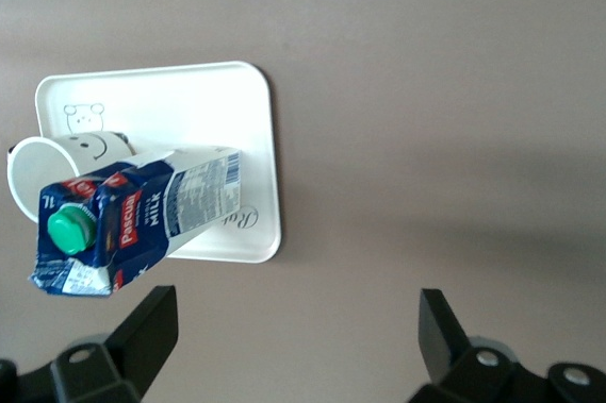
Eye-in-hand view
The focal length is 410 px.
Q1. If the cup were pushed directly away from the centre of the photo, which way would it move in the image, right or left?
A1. left

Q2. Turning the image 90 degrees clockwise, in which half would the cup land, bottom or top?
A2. top

